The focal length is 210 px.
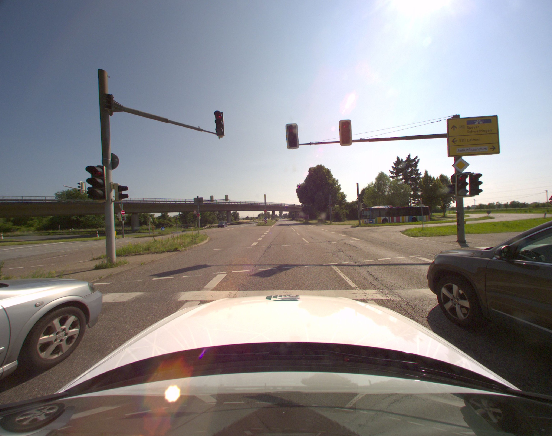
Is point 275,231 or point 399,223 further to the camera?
point 399,223

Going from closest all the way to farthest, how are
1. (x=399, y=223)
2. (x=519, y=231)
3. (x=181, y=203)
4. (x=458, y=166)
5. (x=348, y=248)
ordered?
(x=519, y=231) < (x=348, y=248) < (x=458, y=166) < (x=399, y=223) < (x=181, y=203)

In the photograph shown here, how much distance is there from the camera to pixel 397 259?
7091 mm

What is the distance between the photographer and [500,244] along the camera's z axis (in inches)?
92.4

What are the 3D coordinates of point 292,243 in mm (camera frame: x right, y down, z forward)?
(731, 1549, 11980)

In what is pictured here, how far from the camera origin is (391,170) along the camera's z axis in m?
60.9

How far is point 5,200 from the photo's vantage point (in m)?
34.0

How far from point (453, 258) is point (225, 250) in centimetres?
884

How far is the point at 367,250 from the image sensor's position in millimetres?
9171

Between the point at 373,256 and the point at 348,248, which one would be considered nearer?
the point at 373,256

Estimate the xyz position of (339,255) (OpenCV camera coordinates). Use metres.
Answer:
(2.36, 1.51, 8.24)

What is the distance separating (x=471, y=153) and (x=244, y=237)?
604 inches

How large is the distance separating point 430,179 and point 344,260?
58.1 metres

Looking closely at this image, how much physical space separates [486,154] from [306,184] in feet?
138

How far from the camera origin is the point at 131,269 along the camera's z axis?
21.5 ft

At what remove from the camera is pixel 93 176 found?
269 inches

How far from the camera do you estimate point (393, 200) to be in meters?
47.0

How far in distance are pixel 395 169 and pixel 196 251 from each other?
6485 cm

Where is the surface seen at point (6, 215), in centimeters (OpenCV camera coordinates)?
(-4705, -22, 3553)

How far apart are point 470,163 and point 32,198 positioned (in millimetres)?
57977

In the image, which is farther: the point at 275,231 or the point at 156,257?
the point at 275,231

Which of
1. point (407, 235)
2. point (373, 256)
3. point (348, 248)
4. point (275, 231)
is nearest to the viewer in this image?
point (373, 256)

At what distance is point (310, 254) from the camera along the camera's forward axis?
27.9 feet
